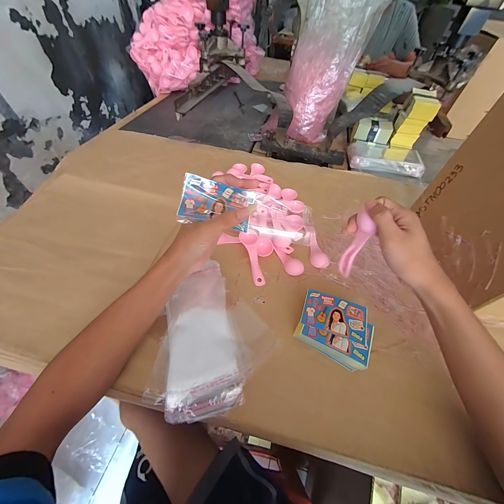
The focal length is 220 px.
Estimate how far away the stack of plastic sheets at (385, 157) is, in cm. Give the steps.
Opposite edges: (347, 154), (424, 166)
True size: about 22.2 cm
Size in pixels = sqrt((424 - 347)^2 + (166 - 154)^2) = 78 px
Depth = focal length * true size / size in pixels = 220 * 22.2 / 78 = 62.6 cm
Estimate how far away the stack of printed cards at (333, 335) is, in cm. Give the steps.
Opposite edges: (298, 323), (371, 347)
True size: about 11.4 cm
Size in pixels = sqrt((371 - 298)^2 + (347 - 323)^2) = 77 px
Depth = focal length * true size / size in pixels = 220 * 11.4 / 77 = 32.6 cm
